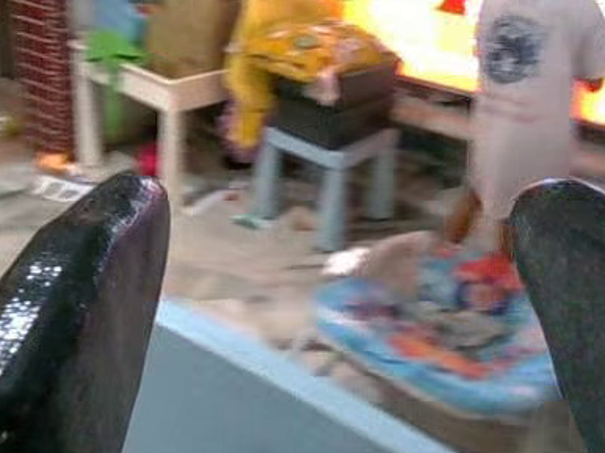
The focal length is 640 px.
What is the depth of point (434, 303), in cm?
124.2
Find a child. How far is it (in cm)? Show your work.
Position in the image: (546, 41)
Endpoints: (480, 57), (604, 77)
Size in pixels = √((604 - 480)² + (77 - 57)²) = 126 px
True size ≈ 22.2 cm
Depth = focal length × true size / size in pixels = 640 × 22.2 / 126 = 112.8 cm
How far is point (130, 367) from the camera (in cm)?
8.2
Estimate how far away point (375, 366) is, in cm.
90.8
